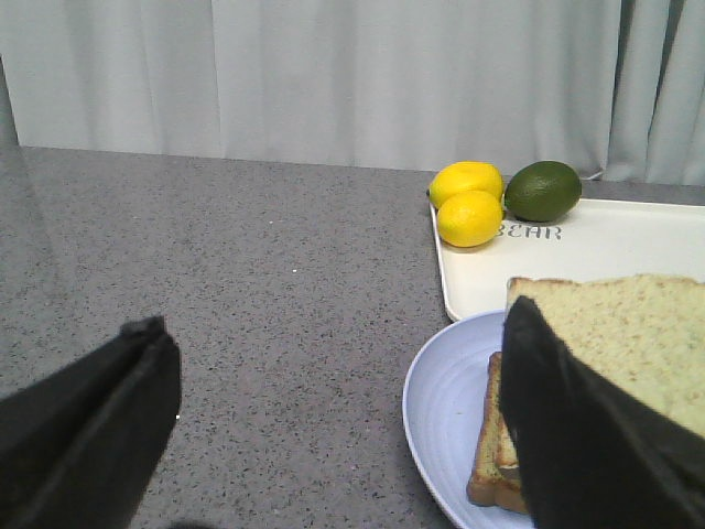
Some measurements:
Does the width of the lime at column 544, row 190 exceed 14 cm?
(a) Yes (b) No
(b) No

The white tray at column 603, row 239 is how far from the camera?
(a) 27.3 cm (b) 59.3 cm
(b) 59.3 cm

